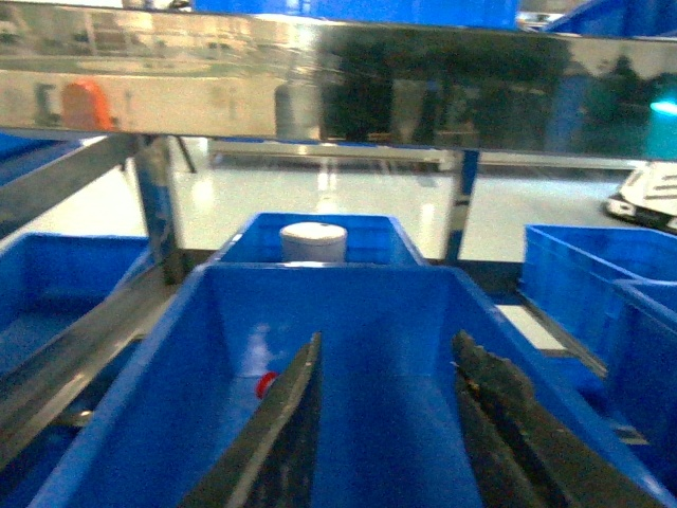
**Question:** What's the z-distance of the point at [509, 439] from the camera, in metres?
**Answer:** 0.071 m.

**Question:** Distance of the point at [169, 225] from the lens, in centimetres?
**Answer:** 93.8 cm from the camera.

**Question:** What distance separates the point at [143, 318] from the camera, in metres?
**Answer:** It's 0.826 m away.

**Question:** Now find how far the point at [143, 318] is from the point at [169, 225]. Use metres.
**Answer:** 0.220 m

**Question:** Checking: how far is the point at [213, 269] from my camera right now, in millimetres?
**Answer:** 558 mm, roughly.

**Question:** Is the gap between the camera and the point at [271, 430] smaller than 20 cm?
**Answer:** yep

